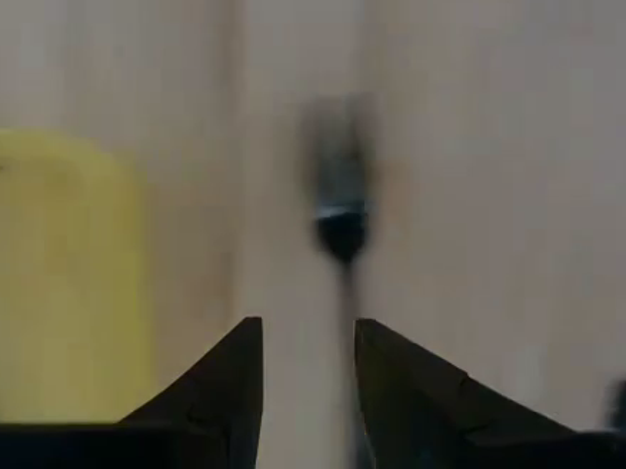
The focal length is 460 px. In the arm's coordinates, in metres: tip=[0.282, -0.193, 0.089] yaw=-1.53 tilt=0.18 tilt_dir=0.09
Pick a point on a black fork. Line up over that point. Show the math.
Black fork: at (340, 215)
Going straight down, the gripper lands at: (301, 268)
Gap right in the image ≈ 0.016 m
Gap up in the image ≈ 0.023 m
Image right, in the arm's axes = (cos(yaw), sin(yaw)) = (cos(-1.53), sin(-1.53)) = (0.041, -0.999)
Image up, in the arm's axes = (-sin(yaw), cos(yaw)) = (0.999, 0.041)
Move = gap right × image right + gap up × image up = 0.016 × (0.041, -0.999) + 0.023 × (0.999, 0.041) = (0.024, -0.015) m
Goal = tip + move = (0.282, -0.193) + (0.024, -0.015) = (0.306, -0.208) m
Length of the move = √(0.024² + (-0.015)²) = 0.028 m
Already lined up (within 0.02 m)? 0.028 ≥ 0.02, so no
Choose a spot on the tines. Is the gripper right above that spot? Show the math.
Tines: at (338, 137)
Going straight down, the gripper lands at: (301, 268)
Gap right in the image ≈ 0.014 m
Gap up in the image ≈ 0.056 m
Image right, in the arm's axes = (cos(yaw), sin(yaw)) = (cos(-1.53), sin(-1.53)) = (0.041, -0.999)
Image up, in the arm's axes = (-sin(yaw), cos(yaw)) = (0.999, 0.041)
Move = gap right × image right + gap up × image up = 0.014 × (0.041, -0.999) + 0.056 × (0.999, 0.041) = (0.057, -0.012) m
Goal = tip + move = (0.282, -0.193) + (0.057, -0.012) = (0.339, -0.205) m
Length of the move = √(0.057² + (-0.012)²) = 0.058 m
Lined up (within 0.02 m)? 0.058 ≥ 0.02, so no
